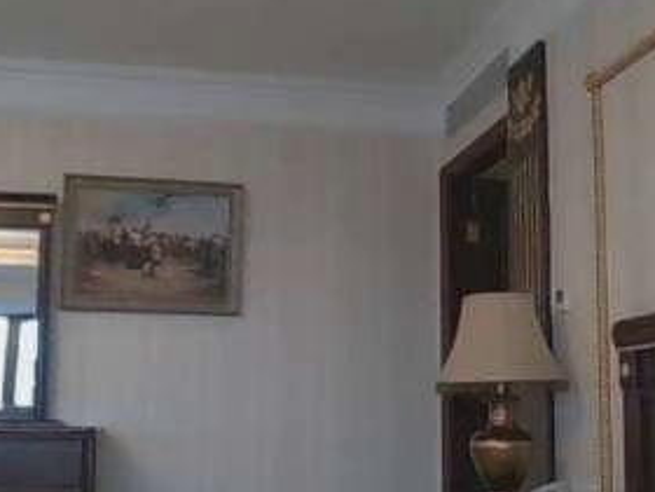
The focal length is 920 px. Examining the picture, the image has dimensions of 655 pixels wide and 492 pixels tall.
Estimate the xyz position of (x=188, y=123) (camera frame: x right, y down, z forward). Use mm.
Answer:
(-646, -563, 4304)

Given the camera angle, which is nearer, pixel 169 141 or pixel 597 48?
pixel 597 48

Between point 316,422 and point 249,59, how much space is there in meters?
1.668

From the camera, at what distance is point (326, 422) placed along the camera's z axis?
164.49 inches

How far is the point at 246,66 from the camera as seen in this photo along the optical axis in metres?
4.244

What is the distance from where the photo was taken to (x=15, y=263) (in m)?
3.997

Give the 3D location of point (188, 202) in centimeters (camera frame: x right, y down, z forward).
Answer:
(-63.9, -19.3, 423.3)

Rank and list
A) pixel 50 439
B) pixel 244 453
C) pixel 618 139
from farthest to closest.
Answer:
pixel 244 453, pixel 50 439, pixel 618 139

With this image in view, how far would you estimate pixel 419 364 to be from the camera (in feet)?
14.171

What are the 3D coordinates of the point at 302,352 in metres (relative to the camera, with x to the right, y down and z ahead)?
(-0.115, 0.495, 4.216)

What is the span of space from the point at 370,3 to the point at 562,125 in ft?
3.069

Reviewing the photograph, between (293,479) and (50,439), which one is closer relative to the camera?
(50,439)

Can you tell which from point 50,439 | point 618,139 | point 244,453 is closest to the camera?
point 618,139

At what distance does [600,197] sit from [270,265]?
1.778 metres

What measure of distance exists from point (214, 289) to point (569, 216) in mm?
1737

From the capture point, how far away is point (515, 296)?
300.6 centimetres

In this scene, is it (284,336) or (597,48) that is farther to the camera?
(284,336)

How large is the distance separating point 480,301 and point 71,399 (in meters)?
1.946

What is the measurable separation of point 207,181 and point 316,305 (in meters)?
0.766

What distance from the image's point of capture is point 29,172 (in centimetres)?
411.1

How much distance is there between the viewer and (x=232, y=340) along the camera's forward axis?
13.655 ft

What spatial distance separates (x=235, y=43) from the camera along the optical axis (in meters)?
4.012

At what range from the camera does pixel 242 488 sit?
13.258 ft
